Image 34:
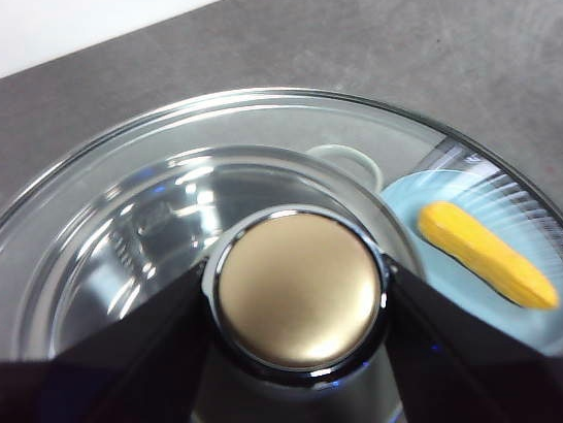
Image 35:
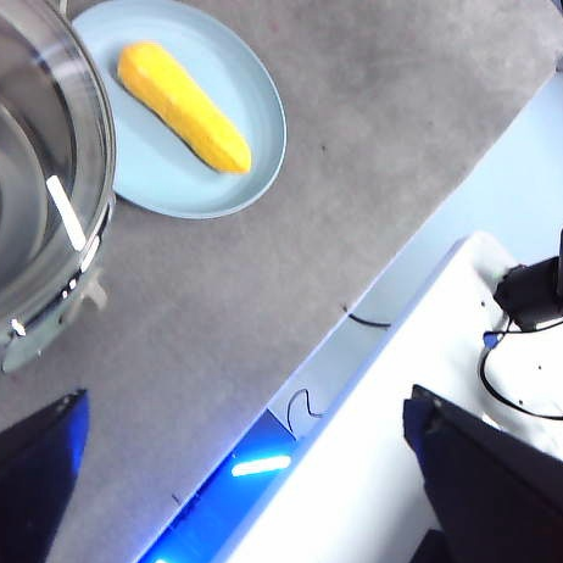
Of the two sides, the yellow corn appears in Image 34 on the right.
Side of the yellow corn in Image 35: left.
